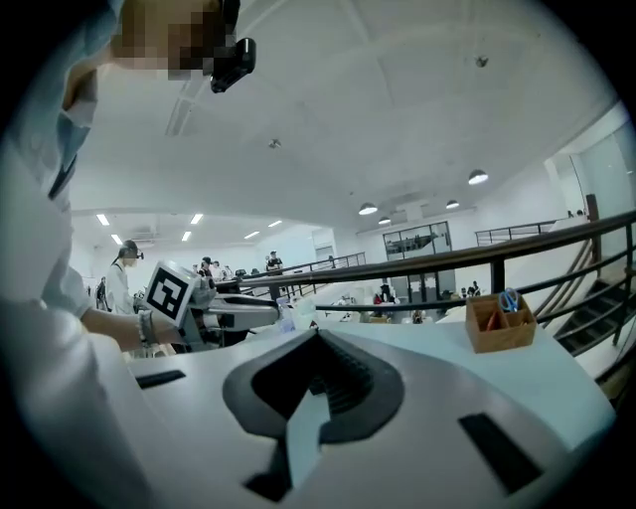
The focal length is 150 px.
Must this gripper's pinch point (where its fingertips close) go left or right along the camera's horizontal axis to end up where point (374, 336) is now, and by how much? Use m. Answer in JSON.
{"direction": "right", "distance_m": 0.241}

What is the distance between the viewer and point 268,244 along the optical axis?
19.938ft

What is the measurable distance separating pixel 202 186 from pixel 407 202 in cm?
662.4

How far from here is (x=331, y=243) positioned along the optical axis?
17.796 feet

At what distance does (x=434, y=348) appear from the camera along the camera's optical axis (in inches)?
14.48

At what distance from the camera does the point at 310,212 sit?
166.68 inches

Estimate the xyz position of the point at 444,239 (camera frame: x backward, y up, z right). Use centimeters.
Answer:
(-521.9, 66.1, 521.6)

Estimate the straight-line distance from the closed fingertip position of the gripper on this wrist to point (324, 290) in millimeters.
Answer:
4501

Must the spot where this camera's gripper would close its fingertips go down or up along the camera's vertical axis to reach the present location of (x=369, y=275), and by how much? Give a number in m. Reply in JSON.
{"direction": "down", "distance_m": 0.053}

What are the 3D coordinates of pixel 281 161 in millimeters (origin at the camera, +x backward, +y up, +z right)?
(-3183, 2221, -909)

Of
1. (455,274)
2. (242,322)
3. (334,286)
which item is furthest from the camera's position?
(455,274)

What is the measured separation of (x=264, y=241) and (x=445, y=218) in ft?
25.506

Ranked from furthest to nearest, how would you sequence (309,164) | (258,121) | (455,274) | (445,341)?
(455,274) → (309,164) → (258,121) → (445,341)

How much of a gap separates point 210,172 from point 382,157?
404.9cm

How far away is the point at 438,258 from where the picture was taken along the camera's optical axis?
0.563 meters

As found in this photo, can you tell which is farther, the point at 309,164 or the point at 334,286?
the point at 334,286

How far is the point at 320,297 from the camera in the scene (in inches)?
162.78

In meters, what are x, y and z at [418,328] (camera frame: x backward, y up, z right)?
(-0.530, -0.311, 0.417)

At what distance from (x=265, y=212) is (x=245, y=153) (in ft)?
4.343

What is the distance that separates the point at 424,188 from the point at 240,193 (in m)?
6.327

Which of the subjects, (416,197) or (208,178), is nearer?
(208,178)

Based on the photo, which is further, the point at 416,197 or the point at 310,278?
the point at 416,197

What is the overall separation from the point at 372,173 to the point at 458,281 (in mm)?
6411

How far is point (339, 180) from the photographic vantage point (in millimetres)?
4322

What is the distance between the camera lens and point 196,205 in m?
2.098

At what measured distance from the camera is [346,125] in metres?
2.481

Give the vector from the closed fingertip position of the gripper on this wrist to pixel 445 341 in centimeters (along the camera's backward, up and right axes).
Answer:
(-26.7, -23.7, 42.8)
